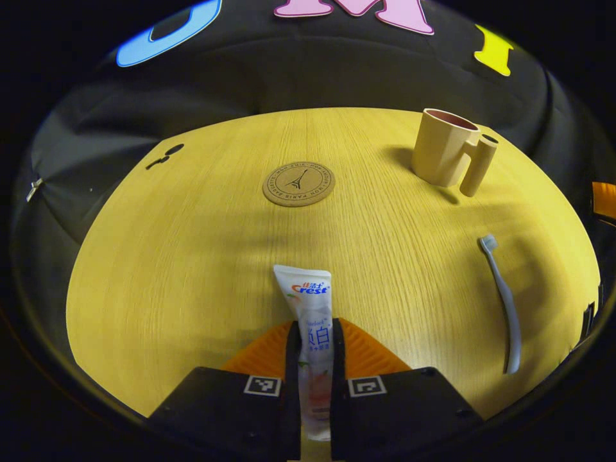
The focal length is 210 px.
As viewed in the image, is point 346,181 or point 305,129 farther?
point 305,129

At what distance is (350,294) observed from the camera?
16.2cm

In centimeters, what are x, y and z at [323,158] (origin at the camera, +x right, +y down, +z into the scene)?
(2.2, -12.1, 28.6)

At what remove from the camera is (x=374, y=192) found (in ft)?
0.770

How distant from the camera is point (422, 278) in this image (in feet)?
0.532

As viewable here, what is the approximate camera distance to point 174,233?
0.223 metres

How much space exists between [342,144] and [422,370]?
340 millimetres

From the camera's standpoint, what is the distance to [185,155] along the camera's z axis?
0.352m

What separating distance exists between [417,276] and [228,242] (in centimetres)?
19.1

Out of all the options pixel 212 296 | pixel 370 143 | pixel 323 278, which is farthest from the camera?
pixel 370 143

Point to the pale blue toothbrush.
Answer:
[513,323]

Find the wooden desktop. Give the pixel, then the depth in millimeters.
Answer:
(164, 269), 191 millimeters

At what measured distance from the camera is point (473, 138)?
0.485 ft

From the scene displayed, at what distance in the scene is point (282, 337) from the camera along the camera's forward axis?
0.112 metres

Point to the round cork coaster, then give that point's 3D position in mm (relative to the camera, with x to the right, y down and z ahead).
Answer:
(298,184), at (-12, -66, 251)

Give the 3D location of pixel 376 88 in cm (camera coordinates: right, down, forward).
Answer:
(16.0, -39.2, 36.2)

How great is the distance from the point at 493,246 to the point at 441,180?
12.1 centimetres

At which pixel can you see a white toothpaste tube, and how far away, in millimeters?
[312,308], 129 millimeters

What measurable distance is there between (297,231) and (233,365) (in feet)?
0.502

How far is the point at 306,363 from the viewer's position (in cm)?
9.9

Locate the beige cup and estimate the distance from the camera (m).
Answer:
[443, 147], 0.180 m

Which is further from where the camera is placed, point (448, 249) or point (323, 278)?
point (448, 249)
